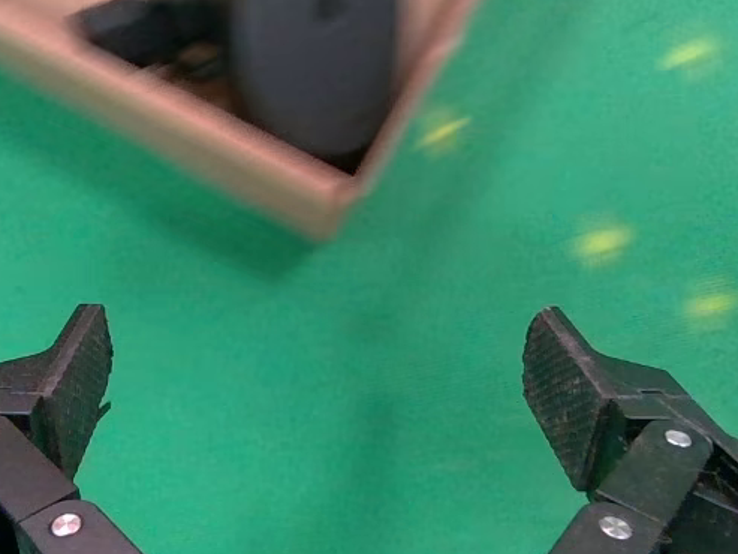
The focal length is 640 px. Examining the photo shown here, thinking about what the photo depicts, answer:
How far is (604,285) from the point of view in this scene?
234 mm

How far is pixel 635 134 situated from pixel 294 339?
13.9 cm

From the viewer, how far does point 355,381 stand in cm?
21.8

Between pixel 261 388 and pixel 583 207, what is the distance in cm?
12.7

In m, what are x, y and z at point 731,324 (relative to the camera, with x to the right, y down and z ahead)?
(0.116, 0.016, 0.236)

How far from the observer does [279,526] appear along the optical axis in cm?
20.7

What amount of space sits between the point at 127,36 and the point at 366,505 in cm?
16.9

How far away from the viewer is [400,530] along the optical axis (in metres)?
0.212

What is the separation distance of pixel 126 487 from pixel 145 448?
0.046ft

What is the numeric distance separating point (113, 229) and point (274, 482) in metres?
0.103

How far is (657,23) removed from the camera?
0.822 ft

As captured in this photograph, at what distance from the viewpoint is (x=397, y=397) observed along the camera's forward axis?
21.9 centimetres

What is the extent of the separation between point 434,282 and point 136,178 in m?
0.111

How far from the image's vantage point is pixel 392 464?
0.706 ft

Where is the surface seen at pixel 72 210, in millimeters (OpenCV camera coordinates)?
(-105, -24, 213)

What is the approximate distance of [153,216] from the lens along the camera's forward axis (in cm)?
21.6

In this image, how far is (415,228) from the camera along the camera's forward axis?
0.749 feet

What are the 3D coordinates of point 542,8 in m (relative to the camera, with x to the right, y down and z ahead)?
(0.060, -0.096, 0.246)
